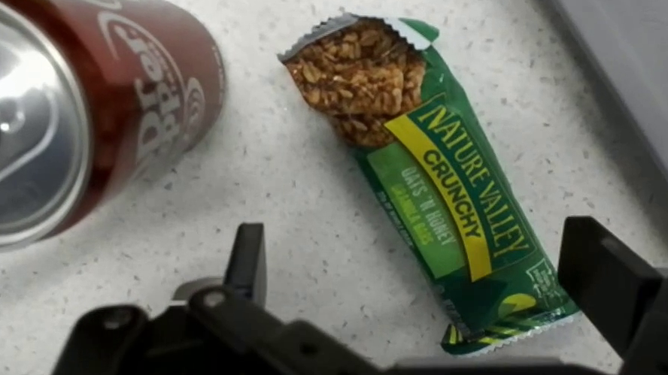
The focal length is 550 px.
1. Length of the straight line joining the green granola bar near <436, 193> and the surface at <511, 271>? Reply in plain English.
Straight-line distance, the green granola bar near <436, 193> to the surface at <511, 271>: 4.0cm.
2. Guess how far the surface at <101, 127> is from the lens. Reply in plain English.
The distance from the camera to the surface at <101, 127> is 10.9cm.
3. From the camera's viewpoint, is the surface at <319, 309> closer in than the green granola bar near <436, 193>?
No.
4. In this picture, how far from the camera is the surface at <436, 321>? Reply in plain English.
From the viewpoint of this photo, the surface at <436, 321> is 22.7cm away.
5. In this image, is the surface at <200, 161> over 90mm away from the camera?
Yes.
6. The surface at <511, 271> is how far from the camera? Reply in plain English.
Relative to the camera, the surface at <511, 271> sits at a depth of 19.6cm.
